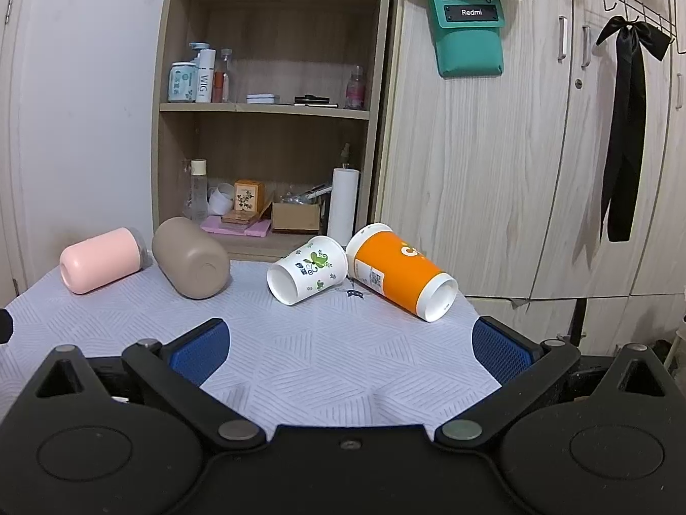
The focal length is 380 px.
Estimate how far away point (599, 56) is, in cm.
64.0
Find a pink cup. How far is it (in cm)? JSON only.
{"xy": [113, 255], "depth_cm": 40.1}
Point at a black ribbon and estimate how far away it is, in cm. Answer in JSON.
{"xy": [625, 148], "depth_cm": 59.9}
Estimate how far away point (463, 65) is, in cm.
63.2
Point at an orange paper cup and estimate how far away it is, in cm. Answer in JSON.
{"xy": [383, 263], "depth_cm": 45.8}
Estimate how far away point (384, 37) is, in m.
0.691
